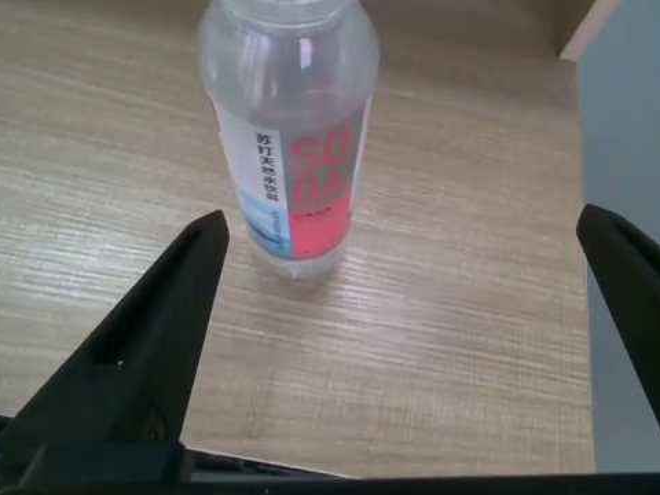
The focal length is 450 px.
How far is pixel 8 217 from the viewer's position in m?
0.29

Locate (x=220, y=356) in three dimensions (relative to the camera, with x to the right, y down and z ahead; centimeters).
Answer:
(-6.3, 6.4, 26.8)

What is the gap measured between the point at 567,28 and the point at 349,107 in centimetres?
31.7

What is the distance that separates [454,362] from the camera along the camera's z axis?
0.27 meters

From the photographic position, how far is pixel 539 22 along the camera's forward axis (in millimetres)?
376

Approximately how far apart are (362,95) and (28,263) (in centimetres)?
24.1

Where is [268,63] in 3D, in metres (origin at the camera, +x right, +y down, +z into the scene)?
(-0.018, -0.056, 0.137)

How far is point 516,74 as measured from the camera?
1.153ft

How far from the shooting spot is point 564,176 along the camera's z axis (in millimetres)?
321

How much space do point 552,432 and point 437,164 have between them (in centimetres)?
19.0

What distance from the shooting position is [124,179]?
1.006ft

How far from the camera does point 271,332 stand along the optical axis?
27.4 cm

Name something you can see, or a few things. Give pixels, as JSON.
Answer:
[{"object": "water bottle", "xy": [293, 131]}]

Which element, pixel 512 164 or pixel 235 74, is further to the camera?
pixel 512 164

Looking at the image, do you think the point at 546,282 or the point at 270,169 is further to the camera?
the point at 546,282

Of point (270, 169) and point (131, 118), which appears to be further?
point (131, 118)

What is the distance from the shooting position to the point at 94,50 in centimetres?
34.4

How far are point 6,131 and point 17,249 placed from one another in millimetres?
88
